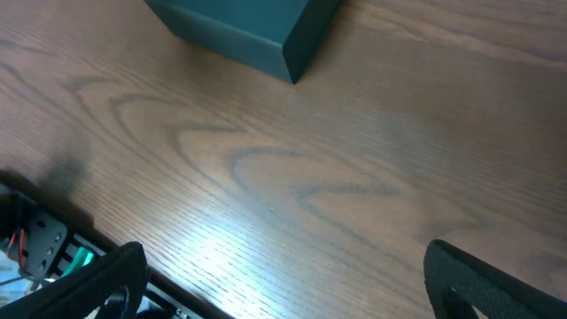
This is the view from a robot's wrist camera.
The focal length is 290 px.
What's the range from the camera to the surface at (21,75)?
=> Approx. 18.7 inches
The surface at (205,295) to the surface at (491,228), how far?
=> Approx. 12.1 inches
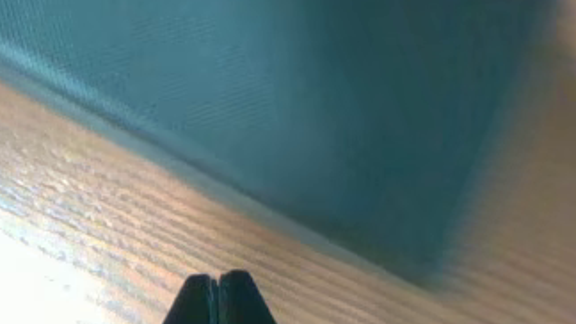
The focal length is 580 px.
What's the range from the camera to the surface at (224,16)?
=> Approx. 7.6 inches
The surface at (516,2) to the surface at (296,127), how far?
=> Approx. 3.9 inches
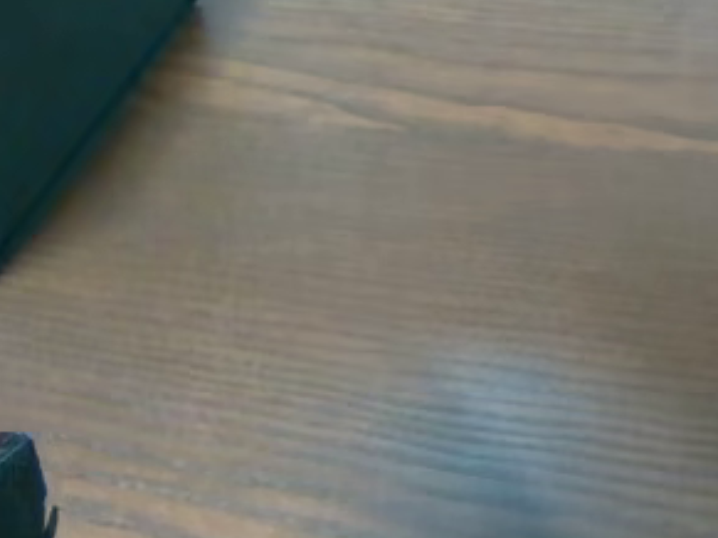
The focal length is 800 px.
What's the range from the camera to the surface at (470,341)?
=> Approx. 10.1 inches
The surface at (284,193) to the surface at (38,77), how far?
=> Approx. 3.7 inches
